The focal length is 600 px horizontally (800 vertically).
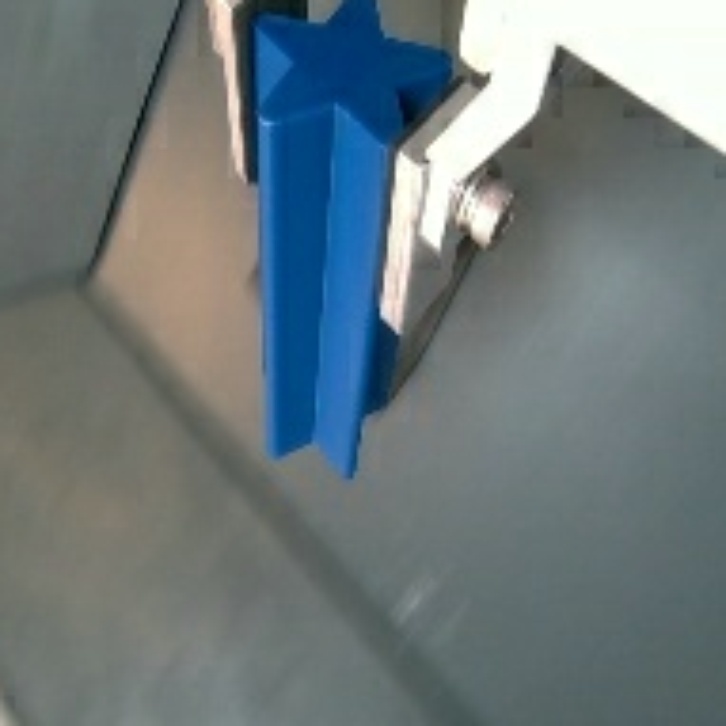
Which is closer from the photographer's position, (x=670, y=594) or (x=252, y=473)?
(x=670, y=594)

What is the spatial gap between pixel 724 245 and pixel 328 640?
31.4 cm

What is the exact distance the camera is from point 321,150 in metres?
0.121

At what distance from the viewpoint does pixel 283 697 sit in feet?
1.375

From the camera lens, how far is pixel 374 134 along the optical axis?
4.44 inches

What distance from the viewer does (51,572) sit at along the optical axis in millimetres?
429

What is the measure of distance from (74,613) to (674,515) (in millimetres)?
404

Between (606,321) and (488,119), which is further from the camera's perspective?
(606,321)

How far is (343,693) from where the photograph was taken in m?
0.425

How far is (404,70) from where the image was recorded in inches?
4.88

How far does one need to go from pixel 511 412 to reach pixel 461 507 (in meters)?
0.061

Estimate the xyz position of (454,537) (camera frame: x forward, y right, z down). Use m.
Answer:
(0.418, 0.062, 0.090)

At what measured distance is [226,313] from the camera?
1.526ft

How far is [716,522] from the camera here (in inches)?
14.06

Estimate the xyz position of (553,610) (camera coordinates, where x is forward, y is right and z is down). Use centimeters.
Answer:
(39.9, 12.2, 11.9)

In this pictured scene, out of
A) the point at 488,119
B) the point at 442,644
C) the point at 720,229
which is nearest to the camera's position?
the point at 488,119

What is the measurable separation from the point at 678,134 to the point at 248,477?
340 mm

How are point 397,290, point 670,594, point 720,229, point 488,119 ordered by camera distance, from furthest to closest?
point 670,594 > point 720,229 > point 397,290 > point 488,119

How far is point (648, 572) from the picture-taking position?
374 mm

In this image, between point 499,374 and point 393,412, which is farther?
point 393,412

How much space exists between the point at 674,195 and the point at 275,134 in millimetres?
300

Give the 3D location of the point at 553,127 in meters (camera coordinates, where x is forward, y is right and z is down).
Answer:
(0.361, 0.113, -0.106)

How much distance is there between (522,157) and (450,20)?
80 millimetres
